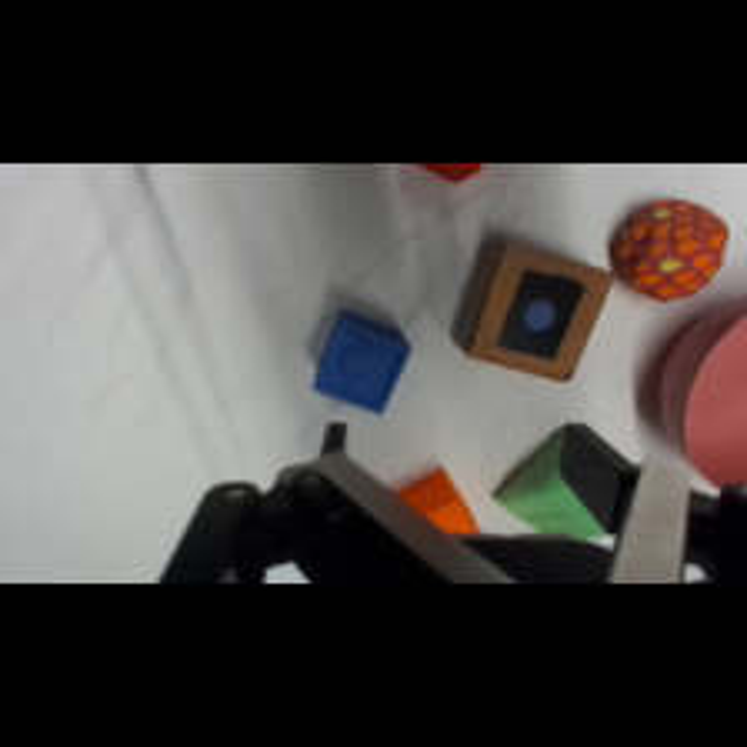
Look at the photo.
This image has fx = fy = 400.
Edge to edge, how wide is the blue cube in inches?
roughly 2 inches

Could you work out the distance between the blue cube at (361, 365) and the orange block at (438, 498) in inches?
roughly 5 inches

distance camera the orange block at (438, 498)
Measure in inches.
roughly 13 inches

